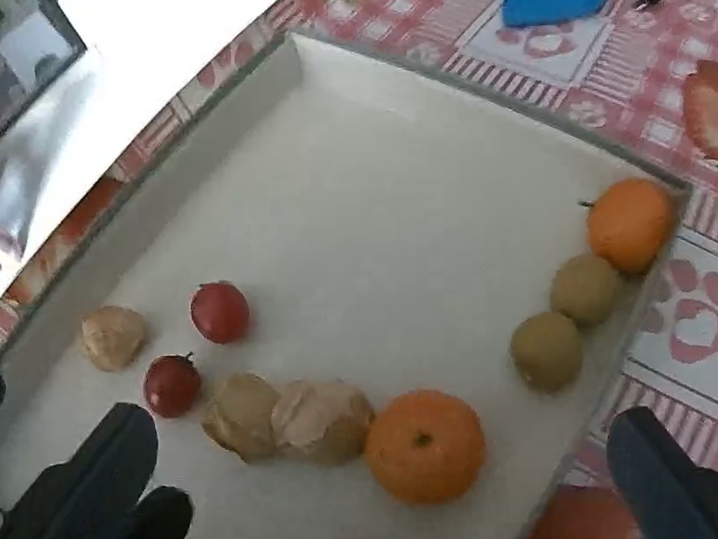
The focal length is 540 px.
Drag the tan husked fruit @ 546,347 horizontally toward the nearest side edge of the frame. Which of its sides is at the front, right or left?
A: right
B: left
A
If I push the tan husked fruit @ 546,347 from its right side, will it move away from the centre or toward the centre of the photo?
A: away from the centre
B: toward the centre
B
